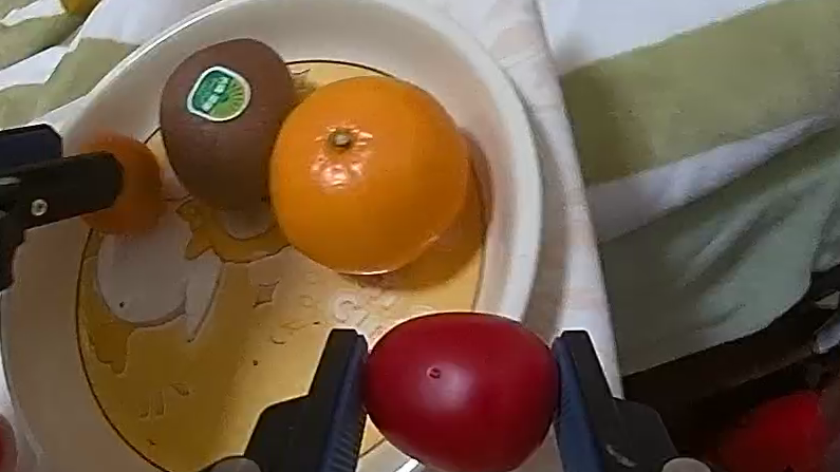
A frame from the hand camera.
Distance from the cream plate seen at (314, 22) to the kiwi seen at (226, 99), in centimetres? 5.6 cm
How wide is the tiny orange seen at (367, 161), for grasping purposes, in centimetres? 5.7 cm
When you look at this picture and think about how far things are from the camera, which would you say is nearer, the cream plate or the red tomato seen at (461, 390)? The red tomato
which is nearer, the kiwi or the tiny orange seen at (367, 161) The tiny orange
